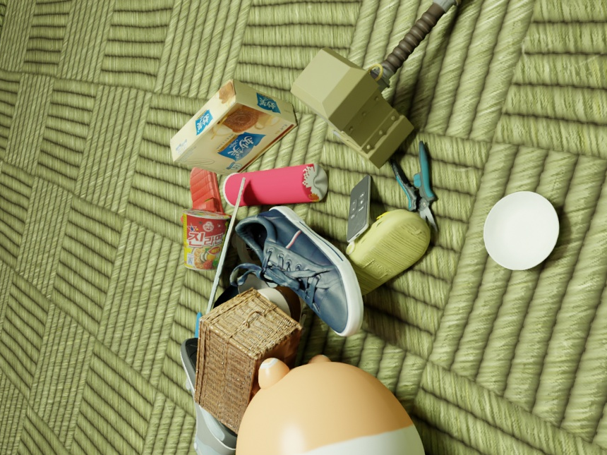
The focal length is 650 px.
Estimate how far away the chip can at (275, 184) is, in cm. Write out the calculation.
Edge pixels: (222, 191), (327, 181)
Actual span across the view ≈ 19.8 cm
Span in pixels = √((327 − 222)² + (191 − 181)²) = 105 px
Depth = focal length × actual span / span in pixels = 650 × 19.8 / 105 = 122.6 cm
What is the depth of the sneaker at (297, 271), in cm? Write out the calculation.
Edge pixels: (235, 231), (361, 295)
Actual span across the view ≈ 22.0 cm
Span in pixels = √((361 − 235)² + (295 − 231)²) = 141 px
Depth = focal length × actual span / span in pixels = 650 × 22.0 / 141 = 101.4 cm
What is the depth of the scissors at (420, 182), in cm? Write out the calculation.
Edge pixels: (420, 141), (436, 229)
Actual span across the view ≈ 13.9 cm
Span in pixels = √((436 − 420)² + (229 − 141)²) = 89 px
Depth = focal length × actual span / span in pixels = 650 × 13.9 / 89 = 101.5 cm
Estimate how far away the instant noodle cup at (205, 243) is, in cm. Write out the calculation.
Edge pixels: (204, 210), (204, 270)
Actual span across the view ≈ 11.9 cm
Span in pixels = 270 − 210 = 60 px
Depth = focal length × actual span / span in pixels = 650 × 11.9 / 60 = 128.9 cm
